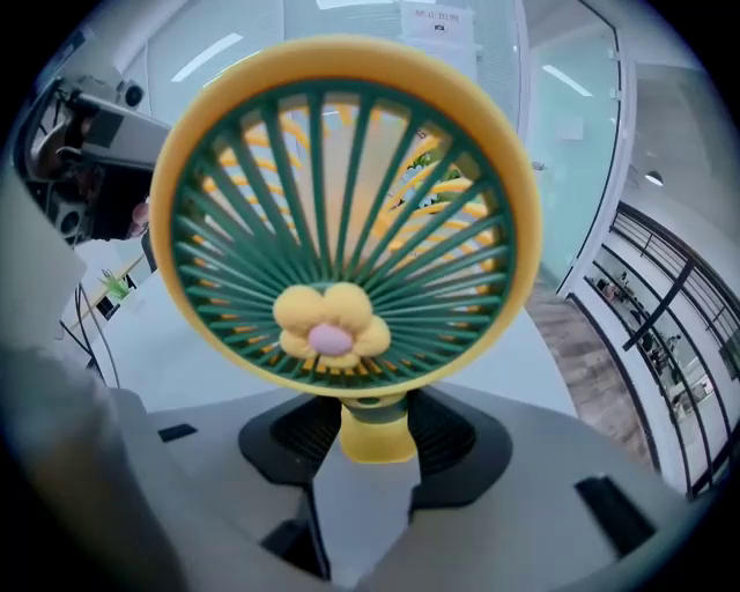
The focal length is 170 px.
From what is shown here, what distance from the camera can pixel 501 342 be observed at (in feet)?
0.482

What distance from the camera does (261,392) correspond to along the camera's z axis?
12.9cm

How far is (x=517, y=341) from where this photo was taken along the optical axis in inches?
5.72

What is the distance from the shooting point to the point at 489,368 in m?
0.131

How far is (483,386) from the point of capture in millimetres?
120

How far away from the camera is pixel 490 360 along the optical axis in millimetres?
136

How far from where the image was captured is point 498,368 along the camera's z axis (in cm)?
12.9

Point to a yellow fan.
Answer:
(345, 221)
